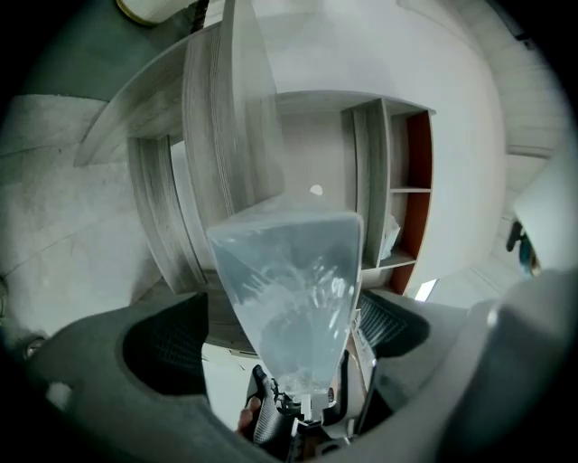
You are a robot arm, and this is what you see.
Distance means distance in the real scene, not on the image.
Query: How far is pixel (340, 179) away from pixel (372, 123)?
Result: Around 25.2 centimetres.
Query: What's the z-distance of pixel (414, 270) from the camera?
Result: Around 48.7 centimetres.
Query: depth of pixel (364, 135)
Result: Around 43.0 centimetres.
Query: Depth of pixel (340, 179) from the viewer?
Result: Around 50.5 centimetres.
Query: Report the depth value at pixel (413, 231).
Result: Around 48.6 centimetres.
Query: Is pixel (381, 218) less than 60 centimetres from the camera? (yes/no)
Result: Yes.
